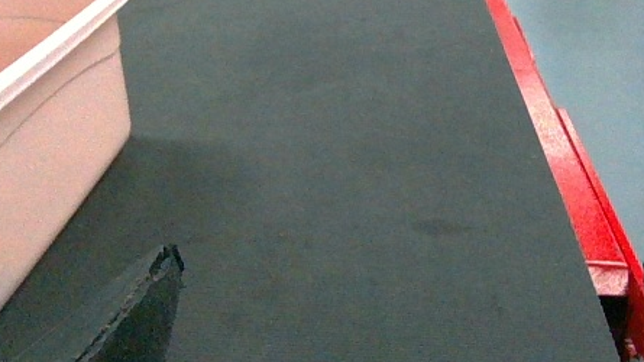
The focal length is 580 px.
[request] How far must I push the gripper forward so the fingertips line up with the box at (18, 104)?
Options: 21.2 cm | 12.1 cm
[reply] 21.2 cm
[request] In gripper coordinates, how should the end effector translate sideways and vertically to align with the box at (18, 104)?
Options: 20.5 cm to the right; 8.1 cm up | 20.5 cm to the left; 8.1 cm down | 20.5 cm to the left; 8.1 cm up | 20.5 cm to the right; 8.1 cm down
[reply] 20.5 cm to the left; 8.1 cm down
